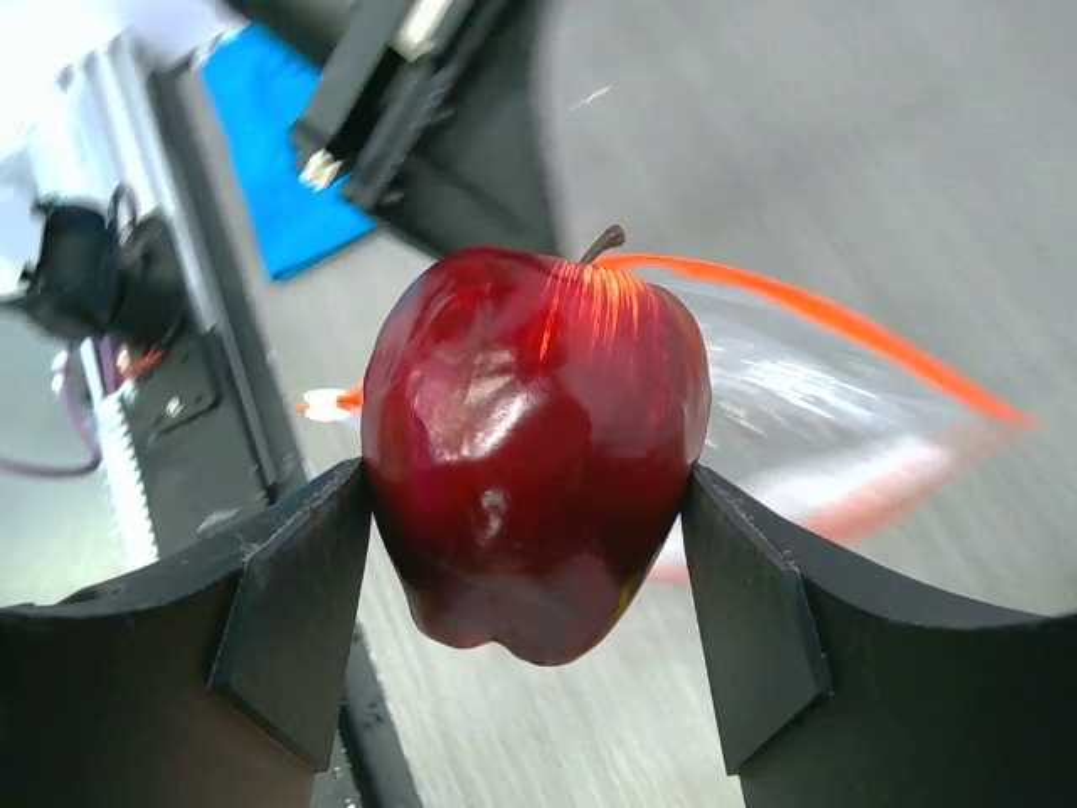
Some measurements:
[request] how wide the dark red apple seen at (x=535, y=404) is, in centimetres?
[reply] 6.8
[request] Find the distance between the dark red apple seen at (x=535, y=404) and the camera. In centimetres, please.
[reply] 11.1
